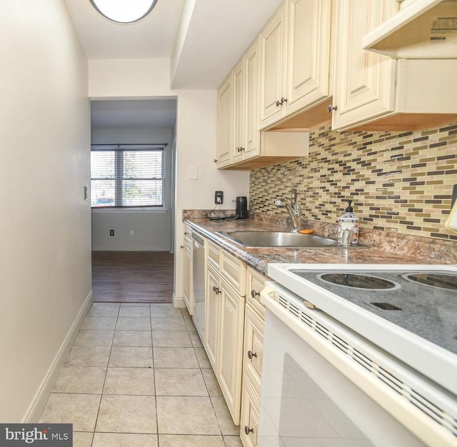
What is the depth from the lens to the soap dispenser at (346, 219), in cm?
152.1
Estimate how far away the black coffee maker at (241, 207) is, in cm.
312.9
